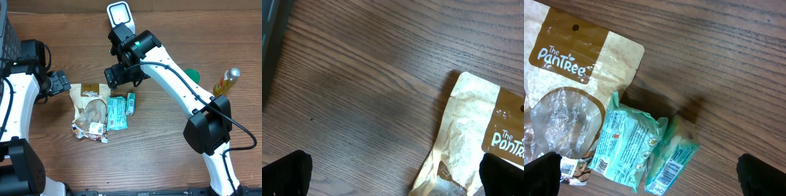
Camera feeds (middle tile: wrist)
Along the gripper's forward direction, how far do the fingertips have left to the pouch at <491, 135> (centimeters)? Format: JSON
Answer:
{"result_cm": 6.8}
Is the pouch at <491, 135> on the left or right of the gripper as seen in the photo? Format: JSON
Answer:
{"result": "right"}
